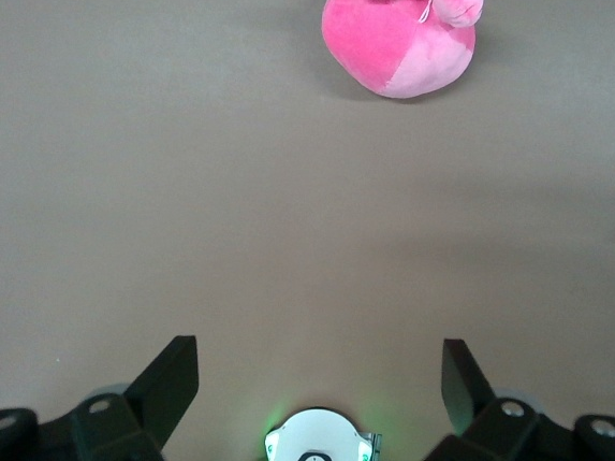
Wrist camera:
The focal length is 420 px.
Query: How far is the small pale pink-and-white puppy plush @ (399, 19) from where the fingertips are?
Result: I'd put it at 372 mm.
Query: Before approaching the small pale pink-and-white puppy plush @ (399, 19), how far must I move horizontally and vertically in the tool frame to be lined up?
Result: Move the gripper 65 mm to the right and 232 mm up.
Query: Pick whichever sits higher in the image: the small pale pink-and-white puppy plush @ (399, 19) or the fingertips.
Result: In the image, the small pale pink-and-white puppy plush @ (399, 19) appears higher than the fingertips.
